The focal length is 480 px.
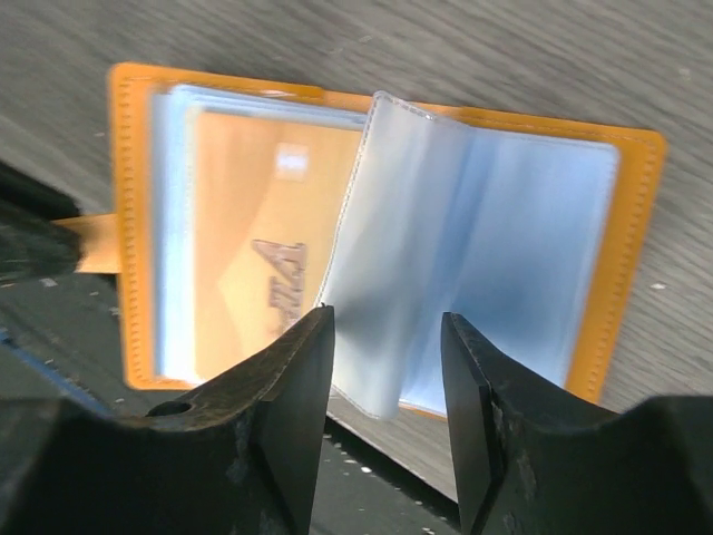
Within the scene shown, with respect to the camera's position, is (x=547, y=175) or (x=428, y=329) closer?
(x=547, y=175)

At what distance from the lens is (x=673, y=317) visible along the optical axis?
137 millimetres

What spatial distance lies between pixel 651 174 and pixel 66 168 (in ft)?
0.692

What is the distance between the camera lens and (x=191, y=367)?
16.2 cm

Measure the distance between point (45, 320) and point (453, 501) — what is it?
0.194m

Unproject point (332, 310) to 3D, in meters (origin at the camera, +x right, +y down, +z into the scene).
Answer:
(-0.007, 0.013, 0.148)

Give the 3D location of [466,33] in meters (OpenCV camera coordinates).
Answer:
(0.032, -0.068, 0.138)

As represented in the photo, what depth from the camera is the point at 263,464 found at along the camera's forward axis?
7.3 cm

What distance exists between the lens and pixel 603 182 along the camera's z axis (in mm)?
129

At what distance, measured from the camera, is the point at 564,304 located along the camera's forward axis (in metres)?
0.138

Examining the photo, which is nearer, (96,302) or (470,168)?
(470,168)

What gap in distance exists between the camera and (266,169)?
142mm

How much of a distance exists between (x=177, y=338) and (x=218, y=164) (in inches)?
2.29

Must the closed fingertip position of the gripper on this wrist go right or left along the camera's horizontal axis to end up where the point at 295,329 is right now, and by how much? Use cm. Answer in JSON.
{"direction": "left", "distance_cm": 2.4}

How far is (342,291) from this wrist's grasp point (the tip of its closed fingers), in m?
0.016

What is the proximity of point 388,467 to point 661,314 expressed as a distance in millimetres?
113

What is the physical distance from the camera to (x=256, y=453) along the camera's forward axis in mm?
70

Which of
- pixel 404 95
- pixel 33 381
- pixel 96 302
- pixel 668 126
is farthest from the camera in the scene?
pixel 33 381

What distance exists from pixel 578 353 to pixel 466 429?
68 mm

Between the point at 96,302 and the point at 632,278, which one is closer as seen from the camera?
the point at 632,278

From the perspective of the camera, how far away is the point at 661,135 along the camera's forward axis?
0.415ft

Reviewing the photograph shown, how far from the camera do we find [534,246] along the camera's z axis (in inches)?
5.38

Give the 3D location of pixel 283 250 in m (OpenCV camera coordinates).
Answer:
(-0.022, -0.005, 0.149)

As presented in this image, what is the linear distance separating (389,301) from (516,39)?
85mm

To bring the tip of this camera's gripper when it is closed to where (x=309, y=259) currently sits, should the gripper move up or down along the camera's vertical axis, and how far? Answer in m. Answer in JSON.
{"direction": "up", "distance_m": 0.020}

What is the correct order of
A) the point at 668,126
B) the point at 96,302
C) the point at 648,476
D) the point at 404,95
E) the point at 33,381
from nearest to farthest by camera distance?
the point at 648,476
the point at 668,126
the point at 404,95
the point at 96,302
the point at 33,381

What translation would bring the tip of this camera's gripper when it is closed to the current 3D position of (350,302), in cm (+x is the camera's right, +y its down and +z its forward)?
(-1.0, -0.6, 0.2)
